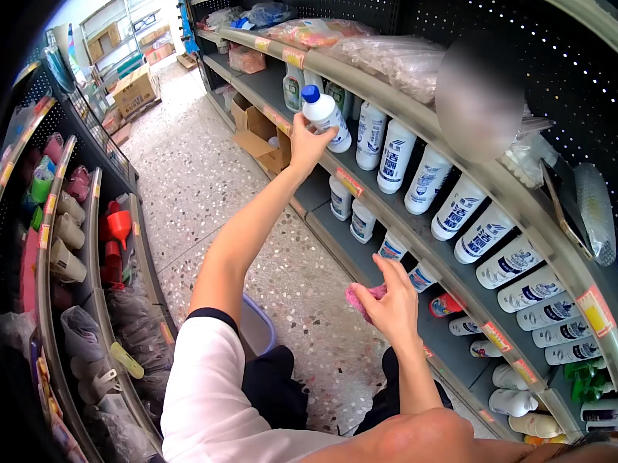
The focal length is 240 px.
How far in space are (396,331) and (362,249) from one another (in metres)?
0.576

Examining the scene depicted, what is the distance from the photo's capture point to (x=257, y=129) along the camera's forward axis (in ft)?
3.027

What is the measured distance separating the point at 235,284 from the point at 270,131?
779 millimetres

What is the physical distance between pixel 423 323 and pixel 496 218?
0.512 metres

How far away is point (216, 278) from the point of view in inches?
12.02

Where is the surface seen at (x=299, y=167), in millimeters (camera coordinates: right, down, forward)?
(-19, -116, 422)

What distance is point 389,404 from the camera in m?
0.358

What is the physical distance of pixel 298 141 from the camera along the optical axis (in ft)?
1.406

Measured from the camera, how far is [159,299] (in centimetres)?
85.6

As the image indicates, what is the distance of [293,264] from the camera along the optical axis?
97.0 centimetres

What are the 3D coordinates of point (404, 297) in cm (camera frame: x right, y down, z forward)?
(12.9, 9.2, 29.7)

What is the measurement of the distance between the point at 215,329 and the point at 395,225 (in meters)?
0.430

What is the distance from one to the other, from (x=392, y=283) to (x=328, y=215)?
62.6cm

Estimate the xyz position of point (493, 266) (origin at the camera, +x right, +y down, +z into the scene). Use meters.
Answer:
(0.364, 0.070, 0.365)

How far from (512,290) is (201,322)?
0.543 meters

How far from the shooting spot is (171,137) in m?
1.516

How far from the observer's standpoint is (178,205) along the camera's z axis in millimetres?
1168

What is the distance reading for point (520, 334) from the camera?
0.348 m
